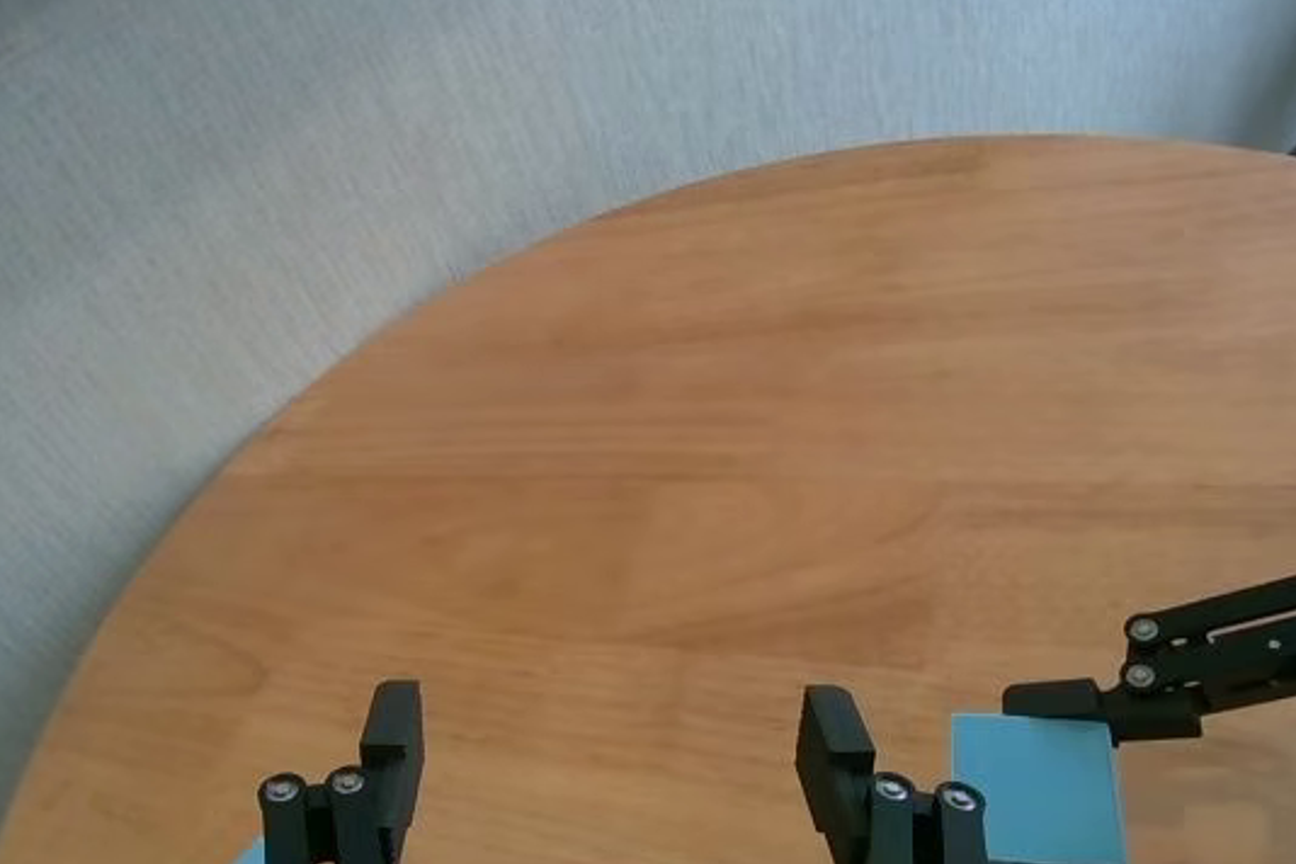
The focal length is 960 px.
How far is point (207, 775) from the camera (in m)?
0.349
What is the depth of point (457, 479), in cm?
41.8
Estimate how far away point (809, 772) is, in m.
0.162
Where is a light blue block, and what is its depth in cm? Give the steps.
Location: (1044, 775)
Opposite edges: (1036, 862), (1041, 718)
Size in pixels = √((1041 - 1036)² + (862 - 718)²) = 144 px
Real size ≈ 2.9 cm
Distance from the camera = focal length × real size / size in pixels = 960 × 2.9 / 144 = 19.3 cm
